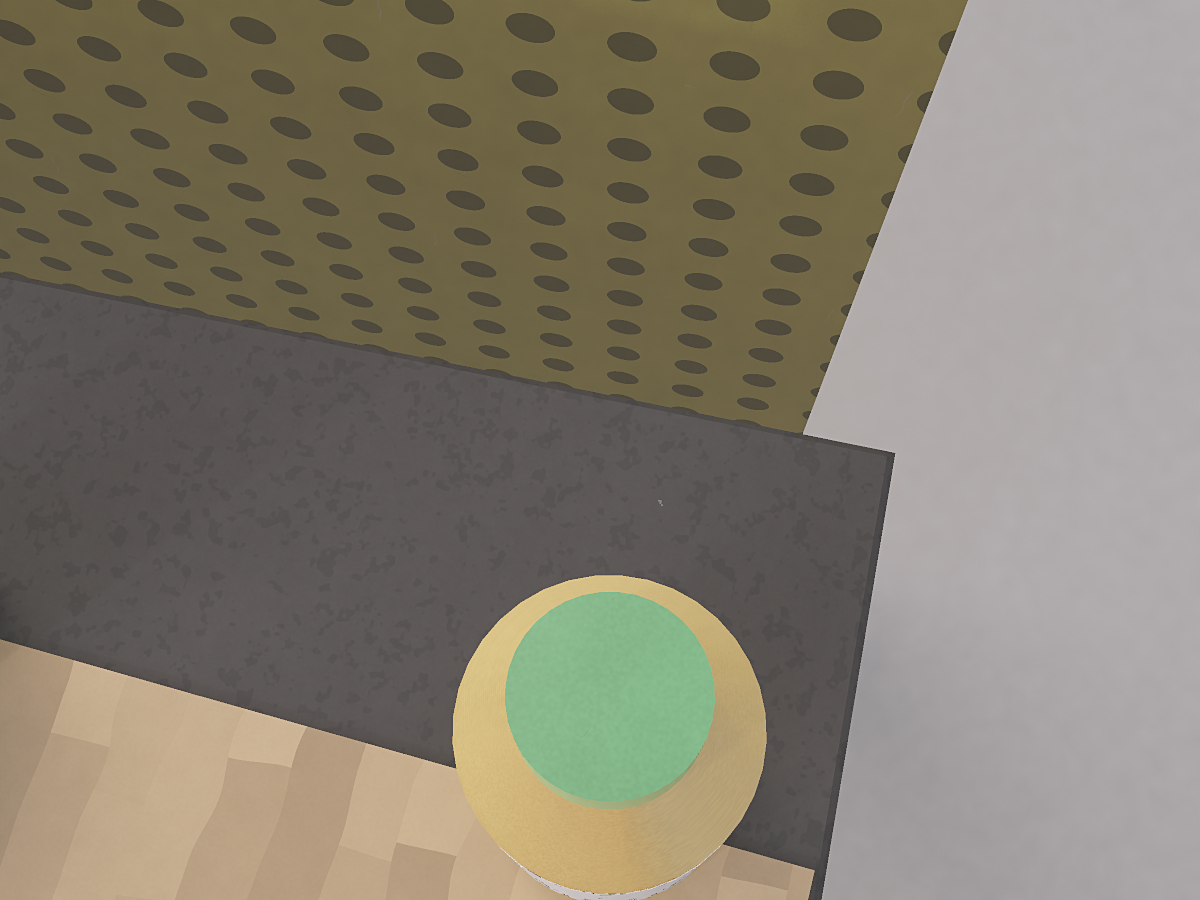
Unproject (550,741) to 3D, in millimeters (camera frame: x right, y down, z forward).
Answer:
(-7, 41, 218)

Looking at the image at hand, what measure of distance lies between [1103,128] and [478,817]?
1.193 meters

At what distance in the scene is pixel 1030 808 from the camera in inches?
44.57

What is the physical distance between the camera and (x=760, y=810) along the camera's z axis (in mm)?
331

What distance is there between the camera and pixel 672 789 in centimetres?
23.2

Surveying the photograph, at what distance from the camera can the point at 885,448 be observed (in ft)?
3.996

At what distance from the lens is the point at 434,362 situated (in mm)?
364

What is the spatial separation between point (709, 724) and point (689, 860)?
38 mm

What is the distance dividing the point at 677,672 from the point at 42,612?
184 millimetres

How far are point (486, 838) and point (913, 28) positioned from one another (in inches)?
12.54

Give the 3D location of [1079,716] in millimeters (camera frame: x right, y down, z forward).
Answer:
(359, 199, 1153)

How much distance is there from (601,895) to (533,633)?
0.211ft

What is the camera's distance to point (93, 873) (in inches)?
12.83

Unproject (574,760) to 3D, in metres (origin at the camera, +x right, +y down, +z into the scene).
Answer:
(-0.004, 0.044, 0.217)

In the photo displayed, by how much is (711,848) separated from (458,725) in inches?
1.79

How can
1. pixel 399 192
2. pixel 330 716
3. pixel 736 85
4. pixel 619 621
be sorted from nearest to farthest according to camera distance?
1. pixel 619 621
2. pixel 330 716
3. pixel 736 85
4. pixel 399 192

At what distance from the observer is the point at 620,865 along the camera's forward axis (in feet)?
0.790

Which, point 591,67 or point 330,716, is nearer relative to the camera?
point 330,716

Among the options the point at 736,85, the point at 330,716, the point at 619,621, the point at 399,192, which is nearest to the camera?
the point at 619,621

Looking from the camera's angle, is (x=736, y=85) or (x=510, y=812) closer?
(x=510, y=812)

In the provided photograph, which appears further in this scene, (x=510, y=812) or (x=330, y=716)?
(x=330, y=716)

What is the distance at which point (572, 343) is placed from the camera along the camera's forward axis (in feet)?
2.799

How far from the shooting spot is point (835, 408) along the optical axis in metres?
1.228
